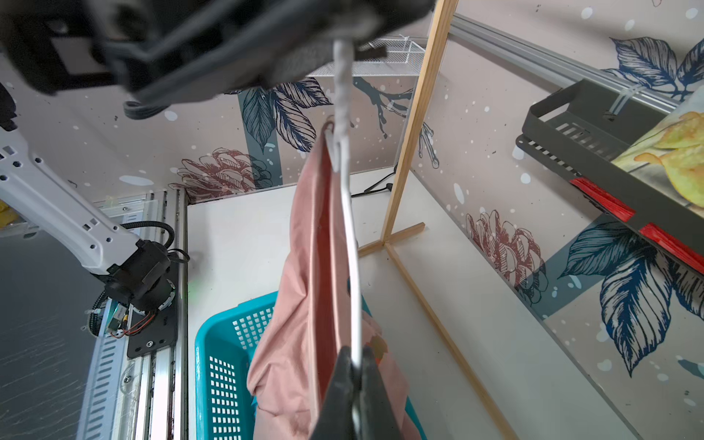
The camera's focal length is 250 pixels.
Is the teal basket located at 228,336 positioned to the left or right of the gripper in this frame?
left

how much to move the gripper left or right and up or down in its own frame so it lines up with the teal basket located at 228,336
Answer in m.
left by 0.210, down by 0.262

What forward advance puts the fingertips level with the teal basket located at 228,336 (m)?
0.221

